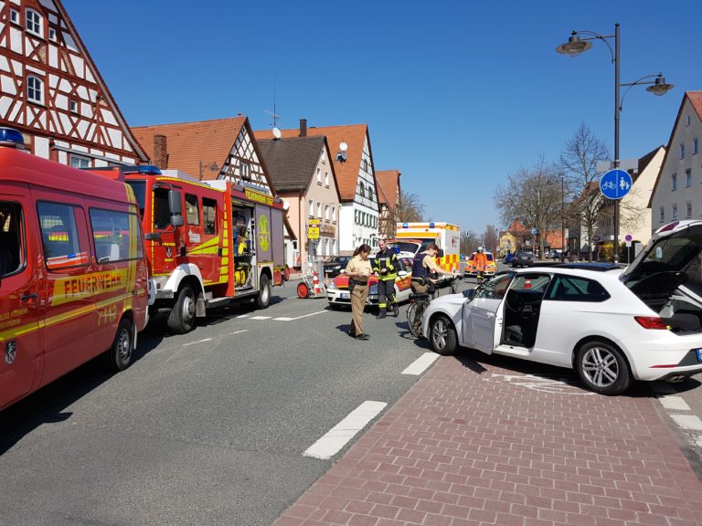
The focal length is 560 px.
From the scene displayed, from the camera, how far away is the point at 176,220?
9.85 meters

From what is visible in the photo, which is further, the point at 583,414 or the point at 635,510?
the point at 583,414

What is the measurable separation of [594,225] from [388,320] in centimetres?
3254

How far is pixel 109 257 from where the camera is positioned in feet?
23.3

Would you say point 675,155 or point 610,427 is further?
point 675,155

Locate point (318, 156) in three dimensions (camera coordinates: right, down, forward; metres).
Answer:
(-2.65, -8.71, 45.88)

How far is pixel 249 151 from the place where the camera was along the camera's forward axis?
120 ft

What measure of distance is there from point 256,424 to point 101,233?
10.7ft

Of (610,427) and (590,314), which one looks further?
(590,314)

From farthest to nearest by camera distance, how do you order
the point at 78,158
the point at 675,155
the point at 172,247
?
the point at 675,155, the point at 78,158, the point at 172,247

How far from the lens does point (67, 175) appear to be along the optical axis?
6066 millimetres

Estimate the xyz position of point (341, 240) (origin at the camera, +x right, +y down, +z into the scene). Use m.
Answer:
(-0.93, -2.17, 54.44)

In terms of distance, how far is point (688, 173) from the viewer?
4750cm

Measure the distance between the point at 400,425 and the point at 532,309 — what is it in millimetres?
3381

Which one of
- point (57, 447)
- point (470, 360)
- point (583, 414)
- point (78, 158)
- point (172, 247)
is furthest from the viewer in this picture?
point (78, 158)

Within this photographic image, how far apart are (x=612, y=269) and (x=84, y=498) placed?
6087 mm

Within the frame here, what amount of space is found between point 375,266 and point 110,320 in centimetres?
702

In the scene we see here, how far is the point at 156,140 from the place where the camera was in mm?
31891

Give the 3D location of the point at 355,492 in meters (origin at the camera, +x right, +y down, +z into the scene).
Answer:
(0.03, 1.58, 3.85)

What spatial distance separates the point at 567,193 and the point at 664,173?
21315mm

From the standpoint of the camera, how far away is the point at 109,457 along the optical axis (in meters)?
4.57

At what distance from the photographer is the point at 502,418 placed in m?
5.54

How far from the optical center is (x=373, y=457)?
4.46 meters
